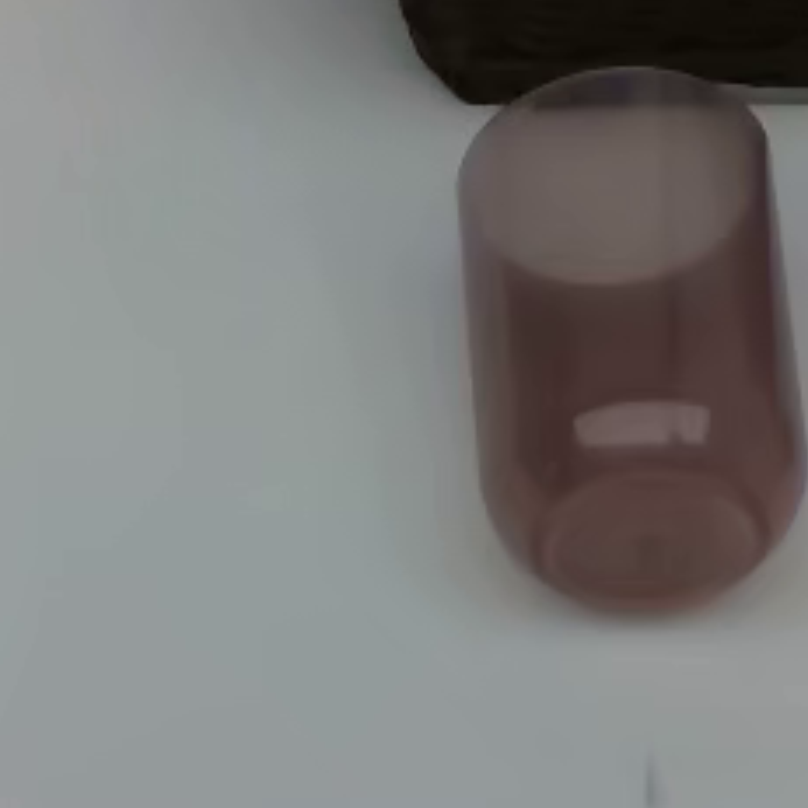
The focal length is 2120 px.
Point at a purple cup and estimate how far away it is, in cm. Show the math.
Location: (620, 344)
Endpoints: (604, 70), (657, 614)
Size in pixels = √((657 - 604)² + (614 - 70)²) = 547 px
Physical size ≈ 11.2 cm
Depth = focal length · physical size / size in pixels = 2120 · 11.2 / 547 = 43.4 cm
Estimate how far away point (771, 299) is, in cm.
41.7
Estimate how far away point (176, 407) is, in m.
0.460
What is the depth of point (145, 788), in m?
0.402
